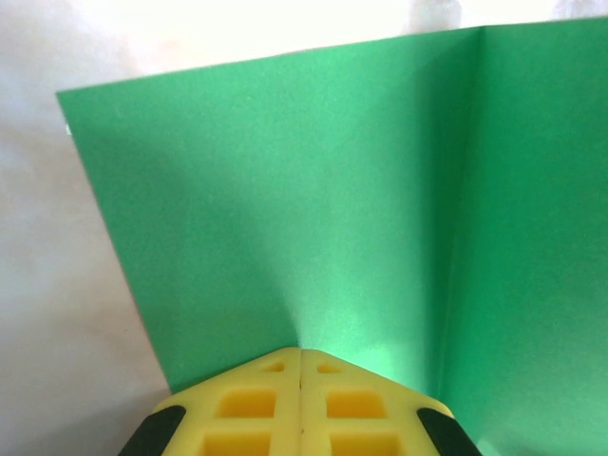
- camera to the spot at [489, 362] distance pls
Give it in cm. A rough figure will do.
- 10 centimeters.
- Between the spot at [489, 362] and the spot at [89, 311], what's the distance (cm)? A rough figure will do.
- 10 centimeters.
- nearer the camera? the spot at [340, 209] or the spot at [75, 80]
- The spot at [75, 80].
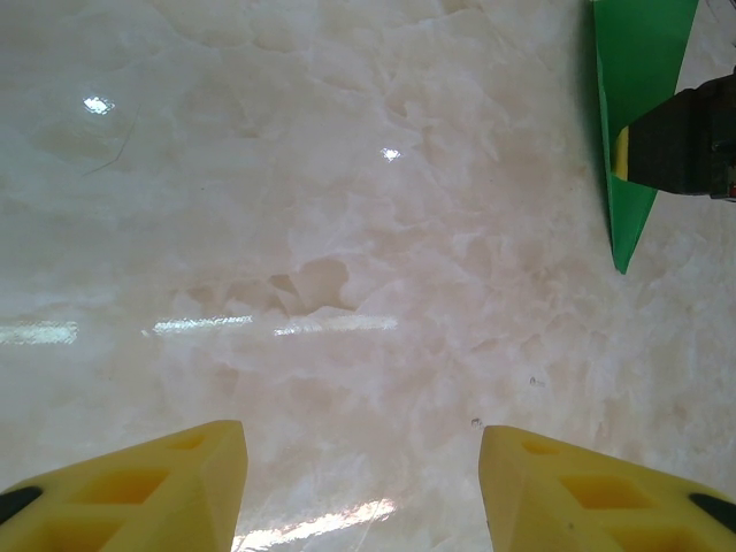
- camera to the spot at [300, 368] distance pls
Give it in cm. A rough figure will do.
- 21 centimeters.
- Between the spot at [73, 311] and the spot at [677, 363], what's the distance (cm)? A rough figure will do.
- 42 centimeters.
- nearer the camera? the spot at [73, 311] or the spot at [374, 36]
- The spot at [73, 311].
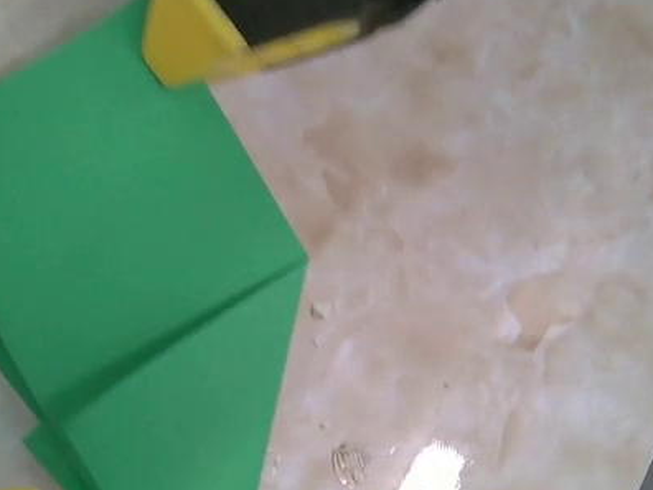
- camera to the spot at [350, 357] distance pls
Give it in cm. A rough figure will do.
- 25 centimeters.
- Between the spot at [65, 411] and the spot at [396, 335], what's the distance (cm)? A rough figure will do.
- 13 centimeters.
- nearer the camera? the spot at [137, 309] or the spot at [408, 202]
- The spot at [137, 309].
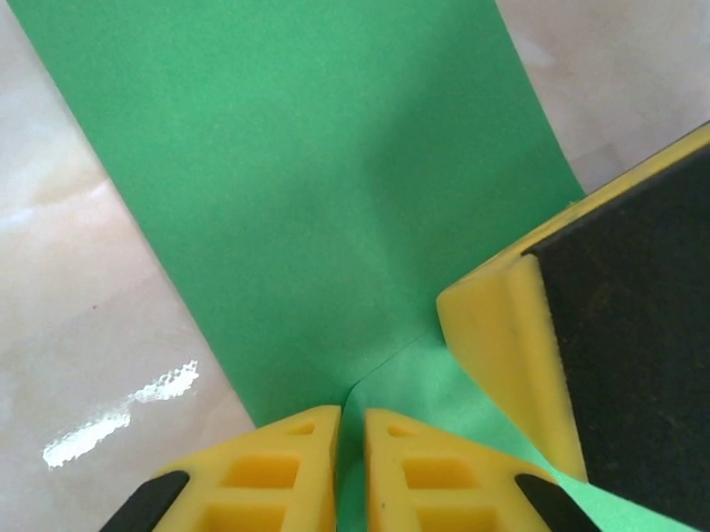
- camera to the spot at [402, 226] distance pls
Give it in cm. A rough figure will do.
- 10 centimeters.
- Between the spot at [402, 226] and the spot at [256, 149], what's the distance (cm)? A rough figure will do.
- 4 centimeters.
